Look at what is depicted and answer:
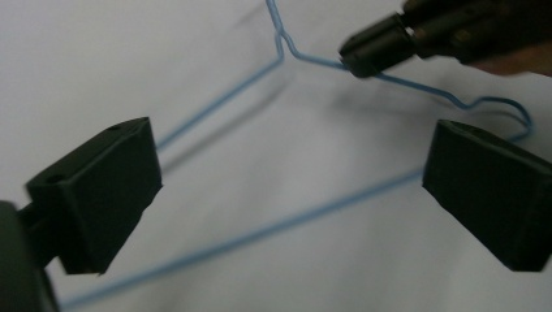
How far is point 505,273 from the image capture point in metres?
0.18

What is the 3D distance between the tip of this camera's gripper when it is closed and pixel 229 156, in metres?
0.08

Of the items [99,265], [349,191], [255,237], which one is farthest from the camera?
[349,191]

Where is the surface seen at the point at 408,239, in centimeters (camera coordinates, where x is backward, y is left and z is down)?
(-18.0, -8.4, 5.4)

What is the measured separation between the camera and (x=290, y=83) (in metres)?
0.21

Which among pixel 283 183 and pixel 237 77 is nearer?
pixel 283 183

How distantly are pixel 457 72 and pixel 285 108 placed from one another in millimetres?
170

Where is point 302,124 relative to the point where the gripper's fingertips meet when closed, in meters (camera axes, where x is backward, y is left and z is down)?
(-0.093, -0.014, -0.018)

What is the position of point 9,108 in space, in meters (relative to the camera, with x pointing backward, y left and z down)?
(-0.167, 0.158, -0.028)

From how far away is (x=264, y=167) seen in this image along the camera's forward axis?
0.18 m

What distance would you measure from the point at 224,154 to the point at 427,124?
0.16 m

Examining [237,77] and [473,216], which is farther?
[237,77]

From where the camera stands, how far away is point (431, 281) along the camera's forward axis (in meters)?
0.17

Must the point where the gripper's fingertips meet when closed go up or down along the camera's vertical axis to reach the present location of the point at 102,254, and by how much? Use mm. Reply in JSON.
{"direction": "down", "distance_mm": 28}

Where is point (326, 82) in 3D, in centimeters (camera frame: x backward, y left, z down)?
(-22.0, -3.9, -5.7)

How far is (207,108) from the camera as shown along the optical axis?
0.19 m

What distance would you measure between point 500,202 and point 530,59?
11.1 cm

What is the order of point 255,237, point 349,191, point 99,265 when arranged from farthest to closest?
point 349,191 → point 255,237 → point 99,265

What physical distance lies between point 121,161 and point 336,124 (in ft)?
0.52

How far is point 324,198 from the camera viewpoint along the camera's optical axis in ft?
0.59

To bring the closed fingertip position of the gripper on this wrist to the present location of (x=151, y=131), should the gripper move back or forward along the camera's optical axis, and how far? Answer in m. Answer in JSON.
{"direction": "back", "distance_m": 0.021}

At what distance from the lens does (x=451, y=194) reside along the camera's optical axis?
83mm

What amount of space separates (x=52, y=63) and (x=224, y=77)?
0.11m

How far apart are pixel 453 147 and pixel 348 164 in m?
0.11

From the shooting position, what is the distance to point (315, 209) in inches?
6.94

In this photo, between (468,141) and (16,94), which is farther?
(16,94)

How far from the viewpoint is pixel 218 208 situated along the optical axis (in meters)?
0.17
